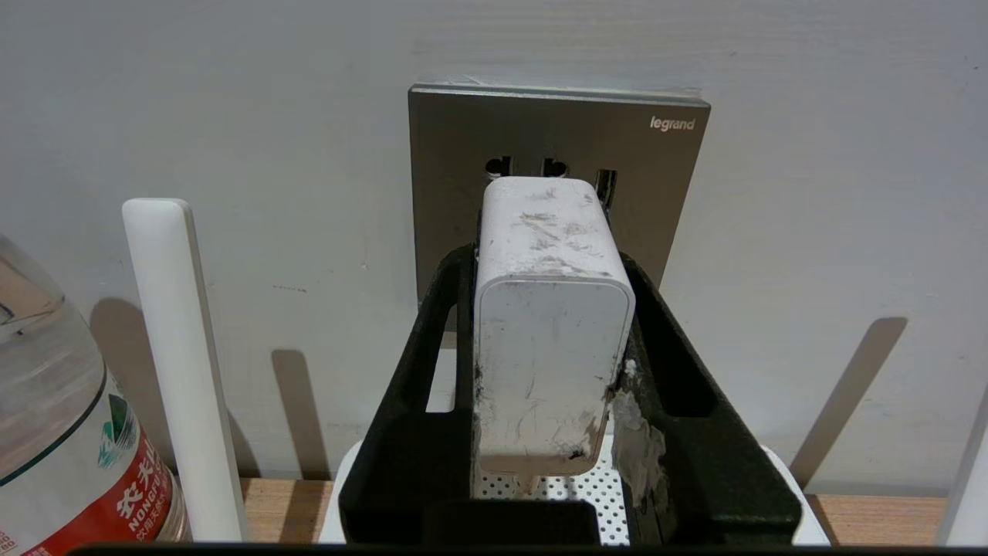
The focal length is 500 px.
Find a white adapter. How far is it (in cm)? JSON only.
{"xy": [553, 310], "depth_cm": 9.6}
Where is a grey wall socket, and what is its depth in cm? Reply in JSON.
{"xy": [455, 155], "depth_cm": 15.1}
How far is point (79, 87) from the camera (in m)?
0.151
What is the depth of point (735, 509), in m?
0.064
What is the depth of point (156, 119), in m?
0.155
